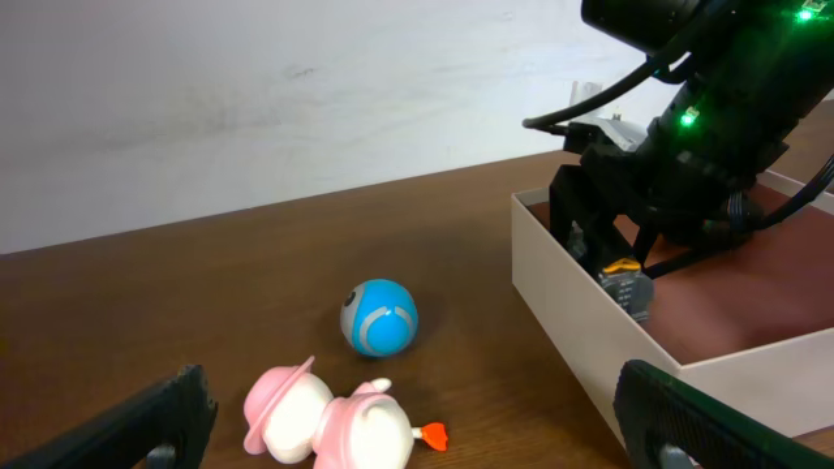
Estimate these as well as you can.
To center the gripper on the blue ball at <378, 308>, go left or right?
Left

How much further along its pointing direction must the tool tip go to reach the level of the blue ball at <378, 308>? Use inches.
7.1 in

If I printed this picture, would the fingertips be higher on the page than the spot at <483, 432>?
Yes

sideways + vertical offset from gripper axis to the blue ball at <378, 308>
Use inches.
Left by 1.1 in and down by 4.3 in

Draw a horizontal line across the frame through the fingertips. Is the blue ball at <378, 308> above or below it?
Above

